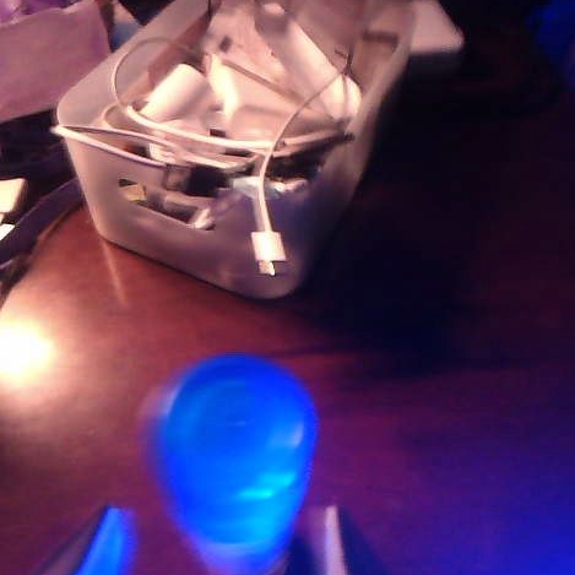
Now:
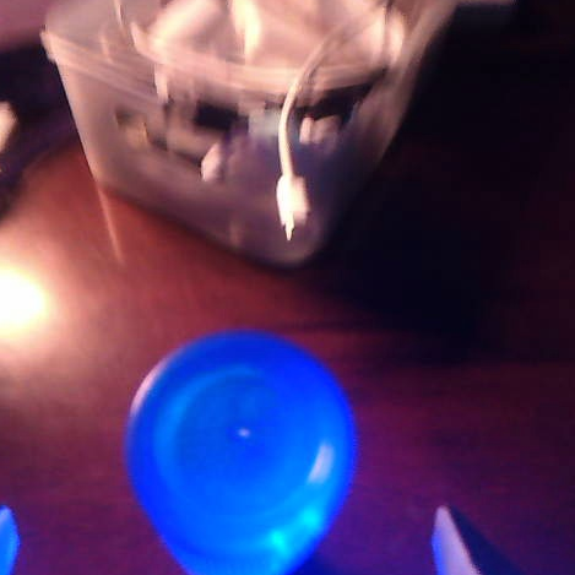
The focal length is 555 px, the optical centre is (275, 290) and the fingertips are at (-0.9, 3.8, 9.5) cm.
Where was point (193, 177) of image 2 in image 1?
[186, 231]
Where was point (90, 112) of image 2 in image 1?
[95, 182]
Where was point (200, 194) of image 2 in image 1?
[194, 246]
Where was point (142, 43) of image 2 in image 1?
[138, 125]
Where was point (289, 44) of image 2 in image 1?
[264, 111]
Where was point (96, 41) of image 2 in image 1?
[98, 124]
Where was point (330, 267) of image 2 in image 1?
[310, 299]
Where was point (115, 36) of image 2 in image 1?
[115, 119]
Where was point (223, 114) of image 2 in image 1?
[209, 180]
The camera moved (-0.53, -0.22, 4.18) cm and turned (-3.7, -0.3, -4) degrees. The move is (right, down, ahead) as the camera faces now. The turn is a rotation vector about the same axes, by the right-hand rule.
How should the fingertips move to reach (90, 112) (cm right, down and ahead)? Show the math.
In image 1: (95, 182)
Lens distortion: small
With the camera's turn undone = (95, 182) rotated by (3.7, 0.3, 4) degrees = (105, 132)
Shift in y = 132 - 112 = 20 px
Pixels from centre = 132 - 290 = -158 px
Depth = (focal length * move down - pixels from centre * move ahead) / shift = (555 * (-0.22) - (-158) * 4.18) / 20 = (-122.1 - (-660.44)) / 20 = 538.34 / 20 = 26.9 cm
Right of the camera = (x - centre x) * depth / focal length = (90 - 275) * 26.9 / 555 = -9.0 cm
Down from the camera = (y - centre y) * depth / focal length = (112 - 290) * 26.9 / 555 = -8.6 cm
Offset = (right, down, depth) - fingertips = (-9.0, -8.6, 26.9) - (-0.9, 3.8, 9.5) = (-8.1, -12.4, 17.4) cm
Between the fingers? no
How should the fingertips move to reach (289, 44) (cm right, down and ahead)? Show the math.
In image 1: (264, 111)
Lens distortion: small
With the camera's turn undone = (264, 111) rotated by (3.7, 0.3, 4) degrees = (281, 70)
Shift in y = 70 - 44 = 26 px
Pixels from centre = 70 - 290 = -220 px
Depth = (focal length * move down - pixels from centre * move ahead) / shift = (555 * (-0.22) - (-220) * 4.18) / 26 = (-122.1 - (-919.6)) / 26 = 797.5 / 26 = 30.7 cm
Right of the camera = (x - centre x) * depth / focal length = (289 - 275) * 30.7 / 555 = 0.8 cm
Down from the camera = (y - centre y) * depth / focal length = (44 - 290) * 30.7 / 555 = -13.6 cm
Offset = (right, down, depth) - fingertips = (0.8, -13.6, 30.7) - (-0.9, 3.8, 9.5) = (1.7, -17.4, 21.2) cm
Between the fingers? no
